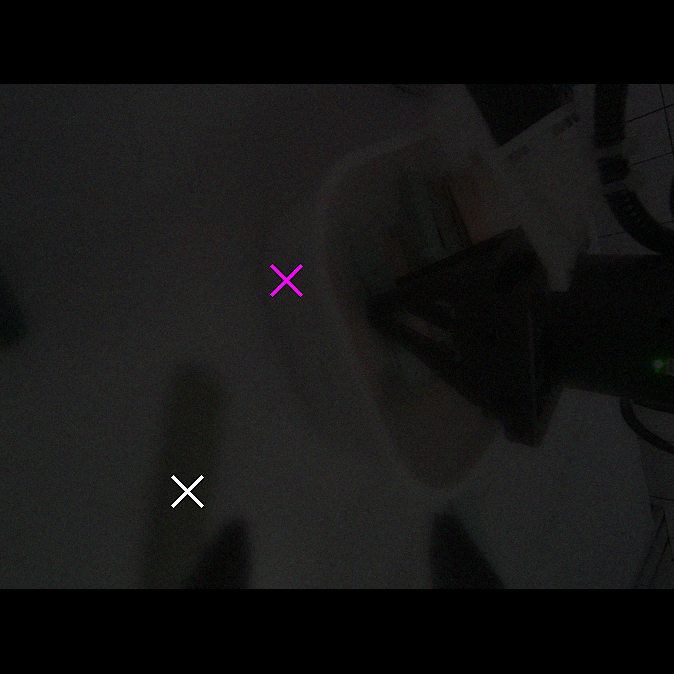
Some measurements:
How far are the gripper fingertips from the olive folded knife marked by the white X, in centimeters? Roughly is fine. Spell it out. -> ten centimetres
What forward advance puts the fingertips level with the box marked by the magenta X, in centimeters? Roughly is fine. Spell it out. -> eleven centimetres
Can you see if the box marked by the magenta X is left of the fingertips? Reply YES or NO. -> YES
